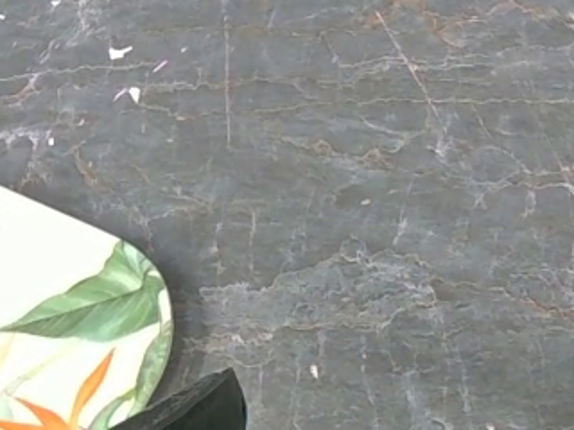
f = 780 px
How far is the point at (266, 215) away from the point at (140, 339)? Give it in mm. approx. 71 millimetres
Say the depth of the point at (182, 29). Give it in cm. approx. 39.3 centimetres
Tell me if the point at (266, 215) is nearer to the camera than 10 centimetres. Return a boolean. false
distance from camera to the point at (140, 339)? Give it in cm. approx. 32.6 centimetres
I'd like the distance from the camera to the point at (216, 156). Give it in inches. approx. 14.1 inches
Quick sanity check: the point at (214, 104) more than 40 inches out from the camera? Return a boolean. false
